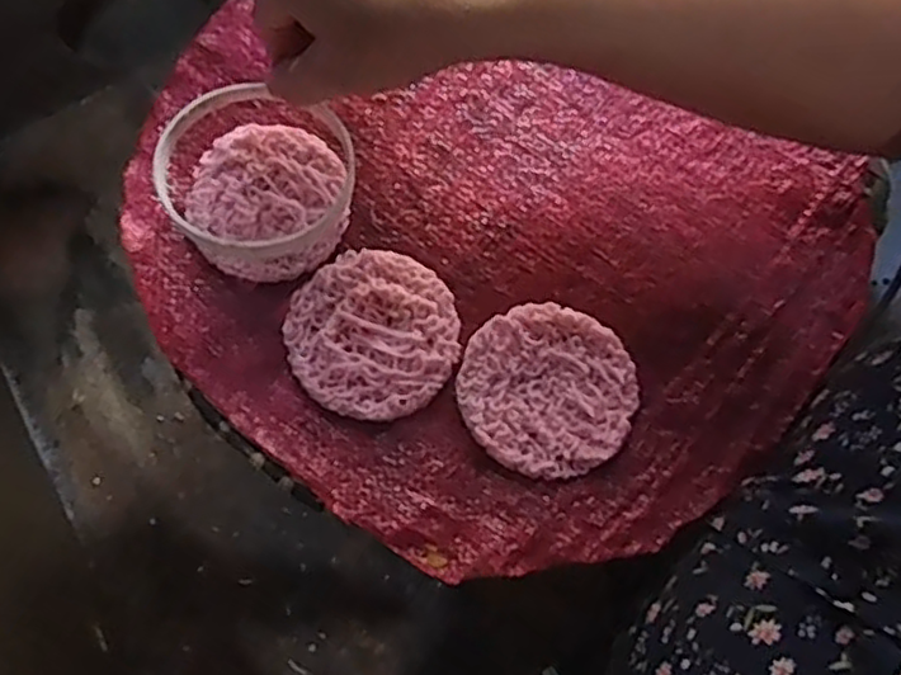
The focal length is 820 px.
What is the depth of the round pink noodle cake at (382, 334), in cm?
38.2
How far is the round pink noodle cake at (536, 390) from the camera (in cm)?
37.2
